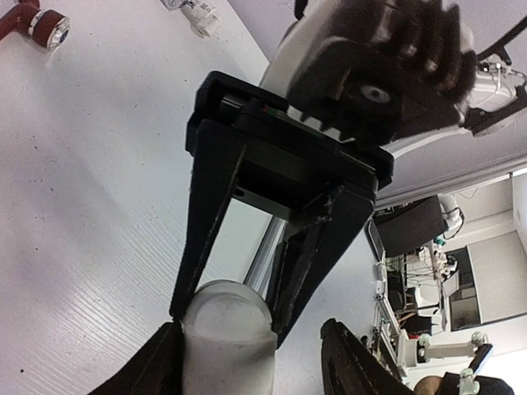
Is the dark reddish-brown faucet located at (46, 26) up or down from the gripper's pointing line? up
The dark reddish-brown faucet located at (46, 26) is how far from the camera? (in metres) 0.182m
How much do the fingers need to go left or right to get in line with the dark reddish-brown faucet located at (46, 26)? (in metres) left 0.201m
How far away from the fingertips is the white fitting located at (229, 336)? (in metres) 0.014m
